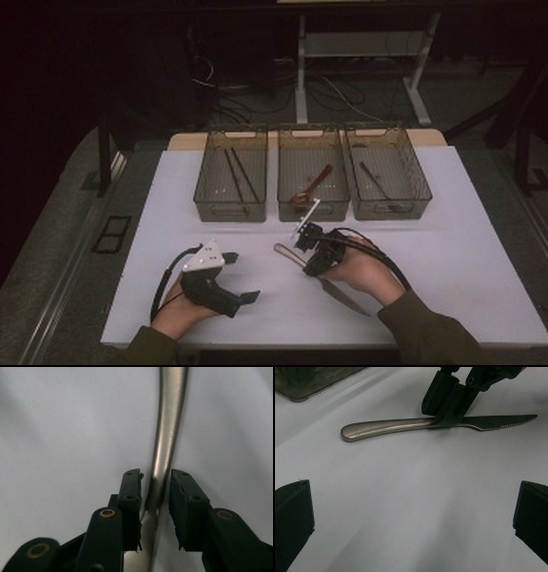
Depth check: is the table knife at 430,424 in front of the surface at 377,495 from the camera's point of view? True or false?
false
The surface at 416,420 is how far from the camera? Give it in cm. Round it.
around 20 cm
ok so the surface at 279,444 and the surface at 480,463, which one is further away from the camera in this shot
the surface at 480,463
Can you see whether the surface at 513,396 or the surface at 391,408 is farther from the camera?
the surface at 513,396
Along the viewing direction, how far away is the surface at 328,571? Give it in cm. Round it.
around 11 cm
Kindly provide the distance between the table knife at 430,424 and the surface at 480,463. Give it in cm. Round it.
around 6 cm
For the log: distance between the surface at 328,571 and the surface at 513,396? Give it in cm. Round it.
around 30 cm
